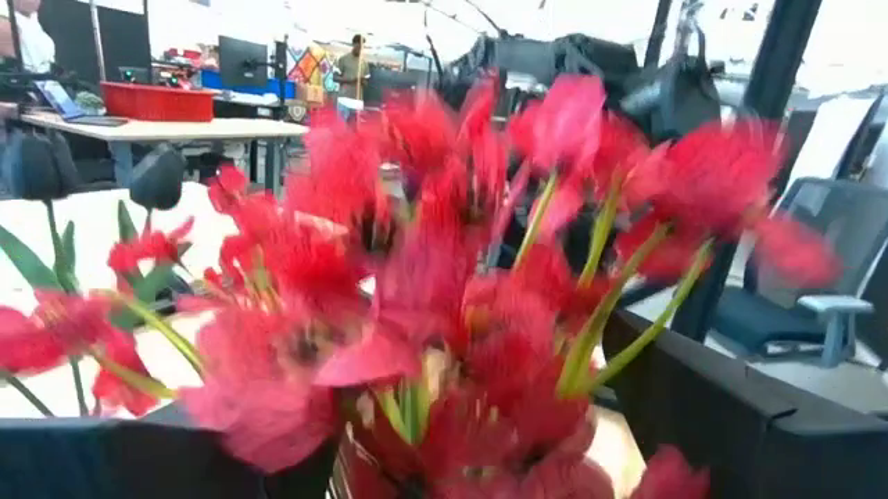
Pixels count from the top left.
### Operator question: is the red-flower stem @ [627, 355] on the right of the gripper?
Yes

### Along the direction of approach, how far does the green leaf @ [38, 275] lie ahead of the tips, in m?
0.15 m

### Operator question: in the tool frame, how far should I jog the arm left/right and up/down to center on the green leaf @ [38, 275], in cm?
26 cm left; 5 cm down

